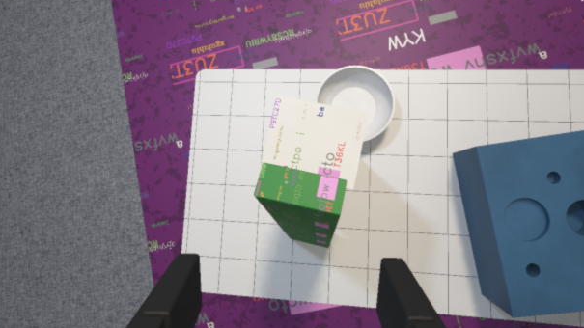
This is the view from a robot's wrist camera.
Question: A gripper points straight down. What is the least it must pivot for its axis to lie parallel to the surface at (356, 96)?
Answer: 90 deg

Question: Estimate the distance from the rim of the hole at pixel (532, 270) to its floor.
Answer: 1.5 centimeters

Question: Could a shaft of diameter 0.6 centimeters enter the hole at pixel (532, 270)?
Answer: yes

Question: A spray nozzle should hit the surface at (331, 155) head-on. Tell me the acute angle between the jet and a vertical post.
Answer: 0 deg

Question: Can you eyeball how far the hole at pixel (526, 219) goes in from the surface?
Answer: 0.6 centimeters

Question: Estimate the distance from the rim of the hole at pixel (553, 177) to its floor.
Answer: 0.9 centimeters

